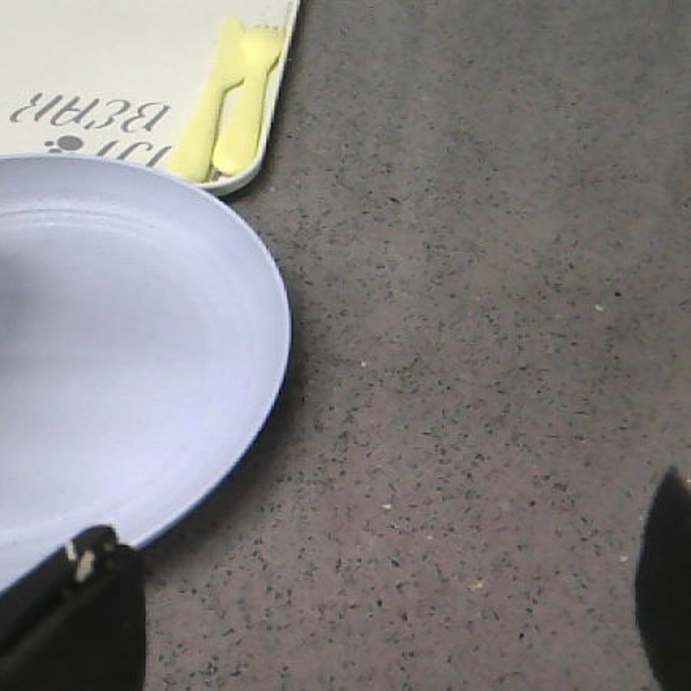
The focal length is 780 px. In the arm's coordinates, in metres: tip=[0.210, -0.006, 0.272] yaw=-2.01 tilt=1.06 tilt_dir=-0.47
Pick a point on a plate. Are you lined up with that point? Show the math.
Plate: at (80, 355)
Going straight down, the gripper lands: below the picture
Offset right in the picture ≈ -0.123 m
Offset up in the picture ≈ 0.173 m
Picture right, in the arm's axes = (cos(yaw), sin(yaw)) = (cos(-2.01), sin(-2.01)) = (-0.425, -0.905)
Picture up, in the arm's axes = (-sin(yaw), cos(yaw)) = (0.905, -0.425)
Move = offset right × picture right + offset up × picture up = -0.123 × (-0.425, -0.905) + 0.173 × (0.905, -0.425) = (0.209, 0.038) m
Target = tip + move = (0.210, -0.006) + (0.209, 0.038) = (0.419, 0.032) m
Length of the move = √(0.209² + 0.038²) = 0.212 m
Lined up (within 0.02 m)? 0.212 ≥ 0.02, so no
